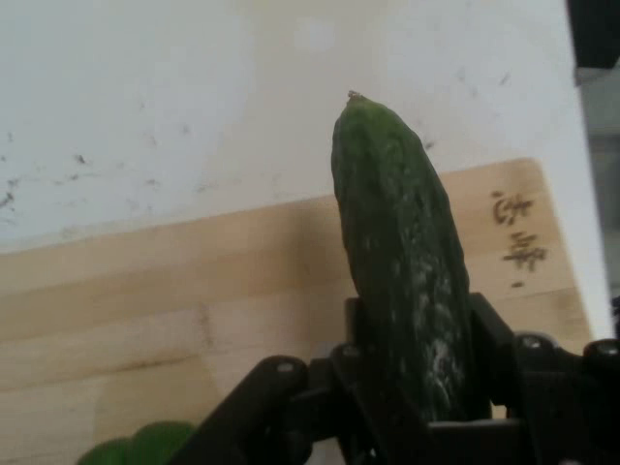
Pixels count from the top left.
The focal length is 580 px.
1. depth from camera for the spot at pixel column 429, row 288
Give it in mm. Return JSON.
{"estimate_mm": 152}
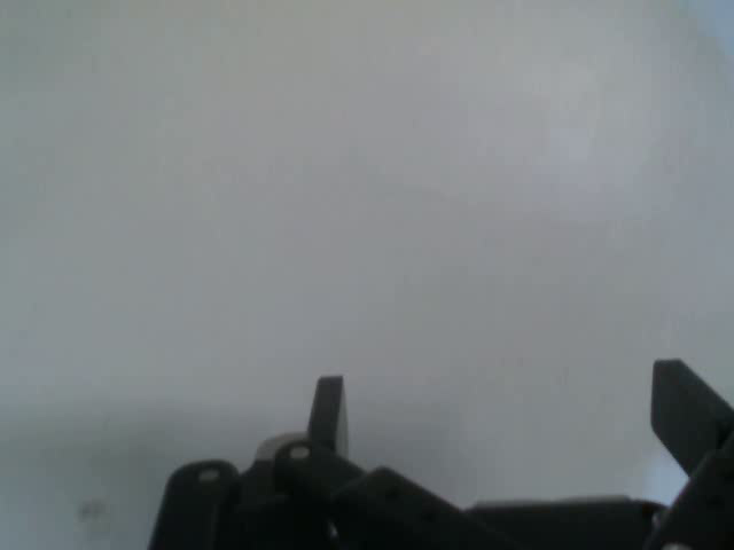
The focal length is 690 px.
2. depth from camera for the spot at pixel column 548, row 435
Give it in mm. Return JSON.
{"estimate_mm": 344}
